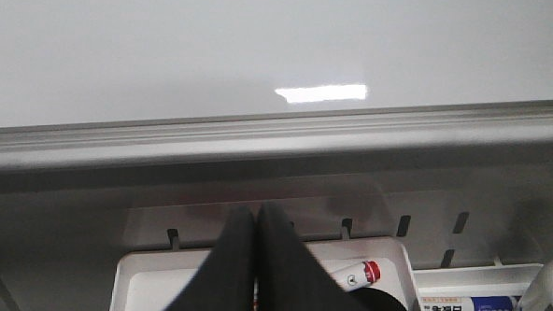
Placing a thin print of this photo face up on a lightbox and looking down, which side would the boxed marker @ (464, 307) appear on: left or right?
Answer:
right
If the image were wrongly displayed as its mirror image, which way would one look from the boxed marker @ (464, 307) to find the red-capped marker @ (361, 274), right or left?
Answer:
right
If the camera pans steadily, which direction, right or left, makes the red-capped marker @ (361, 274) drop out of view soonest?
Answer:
left
